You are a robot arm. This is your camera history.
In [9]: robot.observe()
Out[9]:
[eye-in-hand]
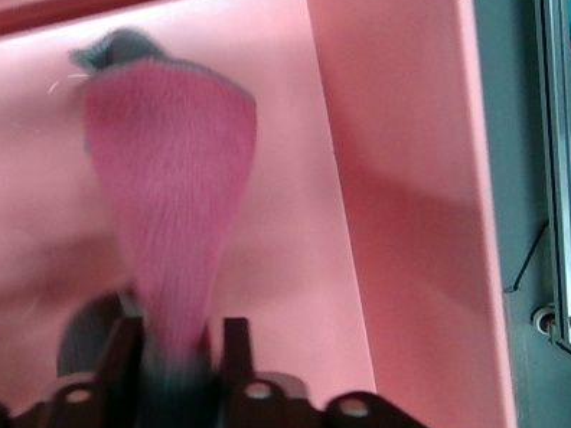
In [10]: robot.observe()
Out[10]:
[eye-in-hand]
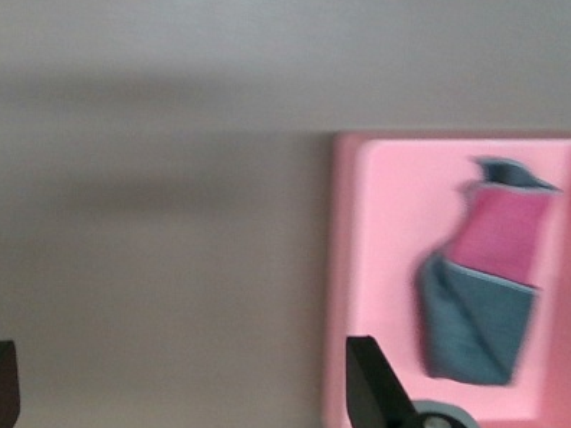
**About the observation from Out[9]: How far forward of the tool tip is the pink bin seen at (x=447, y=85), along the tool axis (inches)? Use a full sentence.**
The approach-axis offset between the TCP and the pink bin seen at (x=447, y=85) is 0.3 inches.

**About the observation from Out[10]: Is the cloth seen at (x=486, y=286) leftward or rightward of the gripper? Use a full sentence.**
With the gripper as reference, the cloth seen at (x=486, y=286) sits to the right.

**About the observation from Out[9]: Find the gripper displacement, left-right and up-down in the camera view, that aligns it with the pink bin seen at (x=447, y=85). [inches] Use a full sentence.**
Pointing the fingers straight at the pink bin seen at (x=447, y=85) calls for a shift of 3.1 inches to the right and 3.0 inches up.

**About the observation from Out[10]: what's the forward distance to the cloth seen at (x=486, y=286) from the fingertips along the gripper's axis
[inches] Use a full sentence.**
The fingertips would come level with the cloth seen at (x=486, y=286) after a forward move of 12.6 inches.

